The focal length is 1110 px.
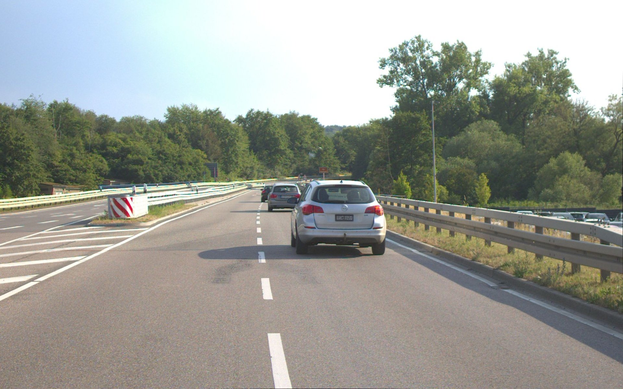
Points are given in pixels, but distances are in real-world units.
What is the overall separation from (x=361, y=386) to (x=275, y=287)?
24.6 feet

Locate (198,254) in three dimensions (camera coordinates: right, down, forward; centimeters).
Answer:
(-220, 126, 2209)

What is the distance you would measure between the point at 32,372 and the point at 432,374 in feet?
10.3

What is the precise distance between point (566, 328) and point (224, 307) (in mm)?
4049

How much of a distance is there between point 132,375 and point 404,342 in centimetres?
290

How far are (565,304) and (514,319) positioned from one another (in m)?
1.65

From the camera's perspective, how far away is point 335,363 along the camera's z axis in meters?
9.34

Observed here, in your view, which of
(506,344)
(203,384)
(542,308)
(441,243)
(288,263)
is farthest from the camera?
(441,243)

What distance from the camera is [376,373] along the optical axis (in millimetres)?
8754

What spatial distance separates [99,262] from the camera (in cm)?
1977

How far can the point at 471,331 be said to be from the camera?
11278 mm

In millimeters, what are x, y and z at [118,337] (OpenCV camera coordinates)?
(-1833, 1402, 10673)

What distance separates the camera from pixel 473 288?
16.0m

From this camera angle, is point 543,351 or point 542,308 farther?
point 542,308

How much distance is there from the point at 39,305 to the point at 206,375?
17.4 feet

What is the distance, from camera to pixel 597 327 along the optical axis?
1166cm

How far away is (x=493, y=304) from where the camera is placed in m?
13.8

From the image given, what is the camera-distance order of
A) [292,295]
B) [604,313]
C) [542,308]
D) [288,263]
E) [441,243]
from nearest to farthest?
[604,313] → [542,308] → [292,295] → [288,263] → [441,243]

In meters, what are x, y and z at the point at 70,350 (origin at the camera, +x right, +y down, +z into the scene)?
(-2.12, 1.41, 9.86)

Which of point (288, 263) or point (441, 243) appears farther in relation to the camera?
point (441, 243)

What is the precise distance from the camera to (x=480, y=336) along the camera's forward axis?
1096cm

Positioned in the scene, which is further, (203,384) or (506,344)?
(506,344)

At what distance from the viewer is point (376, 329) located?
1140 centimetres
